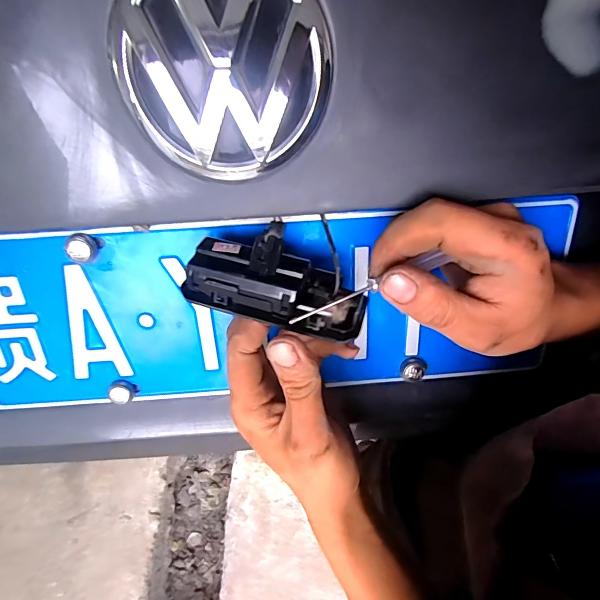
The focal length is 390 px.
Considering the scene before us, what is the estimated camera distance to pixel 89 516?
1298mm

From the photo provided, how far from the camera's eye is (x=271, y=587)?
3.949ft

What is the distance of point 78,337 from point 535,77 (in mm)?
309

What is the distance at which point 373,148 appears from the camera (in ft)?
0.591

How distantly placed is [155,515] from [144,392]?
122.7 cm

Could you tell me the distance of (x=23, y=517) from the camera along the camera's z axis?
1.271m

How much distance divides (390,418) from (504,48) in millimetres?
263

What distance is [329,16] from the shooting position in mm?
158

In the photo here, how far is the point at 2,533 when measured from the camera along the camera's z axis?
1.224m

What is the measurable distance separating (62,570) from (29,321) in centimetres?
134.2

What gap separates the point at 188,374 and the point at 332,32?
23.8cm

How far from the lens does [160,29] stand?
0.154 m

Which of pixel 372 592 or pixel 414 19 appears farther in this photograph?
pixel 372 592

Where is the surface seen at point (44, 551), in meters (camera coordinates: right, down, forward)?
(-0.785, 0.774, 1.213)

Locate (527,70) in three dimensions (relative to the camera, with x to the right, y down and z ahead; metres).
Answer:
(0.098, -0.099, 0.170)

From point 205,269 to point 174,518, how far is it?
1533 mm

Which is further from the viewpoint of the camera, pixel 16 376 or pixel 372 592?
pixel 16 376

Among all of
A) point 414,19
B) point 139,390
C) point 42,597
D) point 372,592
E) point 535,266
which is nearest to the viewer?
point 414,19

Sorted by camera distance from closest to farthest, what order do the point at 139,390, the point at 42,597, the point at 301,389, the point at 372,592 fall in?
1. the point at 301,389
2. the point at 372,592
3. the point at 139,390
4. the point at 42,597

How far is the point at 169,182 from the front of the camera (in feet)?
0.602

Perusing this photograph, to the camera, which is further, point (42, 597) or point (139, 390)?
point (42, 597)

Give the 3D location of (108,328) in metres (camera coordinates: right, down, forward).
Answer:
(-0.137, 0.021, 0.283)

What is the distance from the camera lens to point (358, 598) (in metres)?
0.238
